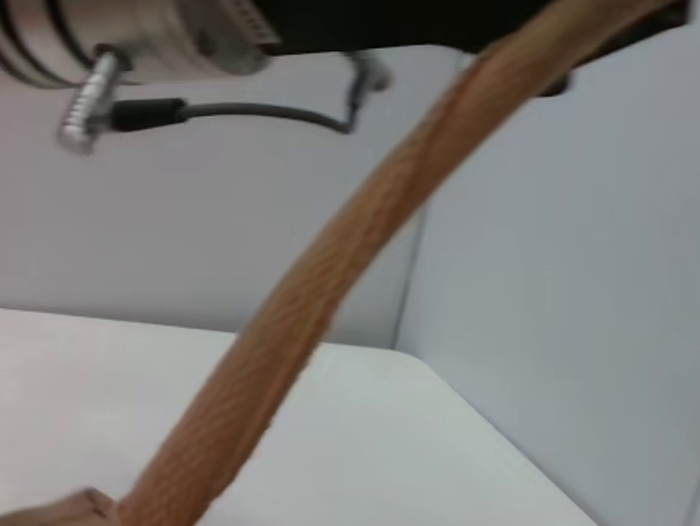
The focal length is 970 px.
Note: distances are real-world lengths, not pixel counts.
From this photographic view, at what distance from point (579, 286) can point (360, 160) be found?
0.805 feet

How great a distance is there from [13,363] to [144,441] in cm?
12.9

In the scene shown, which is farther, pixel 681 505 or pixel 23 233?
pixel 23 233

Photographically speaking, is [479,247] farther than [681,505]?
Yes

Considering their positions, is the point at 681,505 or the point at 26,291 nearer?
the point at 681,505

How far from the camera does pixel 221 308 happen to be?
83.9cm

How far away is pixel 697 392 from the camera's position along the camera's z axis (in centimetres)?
56.0

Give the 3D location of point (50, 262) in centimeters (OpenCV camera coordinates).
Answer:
(-24.0, 0.0, 78.8)

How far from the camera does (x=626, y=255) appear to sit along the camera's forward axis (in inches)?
24.70

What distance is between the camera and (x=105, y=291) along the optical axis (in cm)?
80.7

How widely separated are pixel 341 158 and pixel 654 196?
30.0 centimetres

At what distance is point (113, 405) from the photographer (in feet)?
2.049

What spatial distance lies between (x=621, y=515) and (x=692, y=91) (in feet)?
0.856

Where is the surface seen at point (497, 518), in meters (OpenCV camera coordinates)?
(0.089, 0.154, 0.584)

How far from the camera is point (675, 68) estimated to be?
611 millimetres

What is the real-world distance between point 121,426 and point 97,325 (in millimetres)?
182

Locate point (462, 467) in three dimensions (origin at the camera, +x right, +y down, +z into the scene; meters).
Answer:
(0.075, 0.137, 0.649)

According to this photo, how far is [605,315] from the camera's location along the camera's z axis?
64.2cm

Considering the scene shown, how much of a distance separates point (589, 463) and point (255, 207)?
350 mm

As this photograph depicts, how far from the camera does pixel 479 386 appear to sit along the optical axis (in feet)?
2.523

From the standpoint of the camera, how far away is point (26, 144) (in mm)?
760
